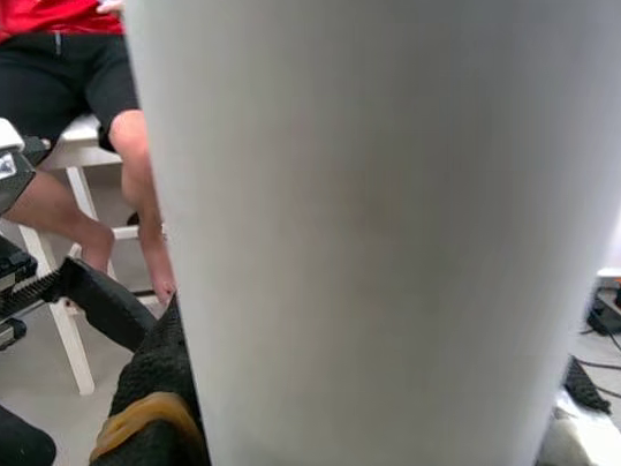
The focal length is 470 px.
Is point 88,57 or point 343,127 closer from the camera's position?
point 343,127

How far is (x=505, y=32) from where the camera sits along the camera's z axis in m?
0.045

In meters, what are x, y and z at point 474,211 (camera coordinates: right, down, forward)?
(0.017, -0.002, 0.050)

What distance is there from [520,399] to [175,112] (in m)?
0.057

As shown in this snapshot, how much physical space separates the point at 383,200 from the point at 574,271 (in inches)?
1.05

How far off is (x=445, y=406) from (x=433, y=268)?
20mm

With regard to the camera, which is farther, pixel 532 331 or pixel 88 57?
pixel 88 57

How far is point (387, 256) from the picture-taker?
5.1 cm

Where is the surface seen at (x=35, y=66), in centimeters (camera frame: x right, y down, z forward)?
(-54.2, -32.8, 89.3)

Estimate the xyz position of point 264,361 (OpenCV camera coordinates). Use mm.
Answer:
(-6, 16, 58)

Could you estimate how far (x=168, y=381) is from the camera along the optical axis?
68mm

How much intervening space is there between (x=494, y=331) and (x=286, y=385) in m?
0.026

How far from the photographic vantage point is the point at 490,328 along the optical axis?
56mm

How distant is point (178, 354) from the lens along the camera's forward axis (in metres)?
0.071

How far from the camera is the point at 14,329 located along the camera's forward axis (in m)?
0.206

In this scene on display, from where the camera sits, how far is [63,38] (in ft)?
2.985

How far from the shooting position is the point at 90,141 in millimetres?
927

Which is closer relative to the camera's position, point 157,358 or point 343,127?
point 343,127

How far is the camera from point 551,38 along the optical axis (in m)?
0.046

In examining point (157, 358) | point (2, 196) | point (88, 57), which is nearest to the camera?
point (157, 358)

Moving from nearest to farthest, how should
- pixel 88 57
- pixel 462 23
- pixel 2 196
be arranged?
pixel 462 23 < pixel 2 196 < pixel 88 57
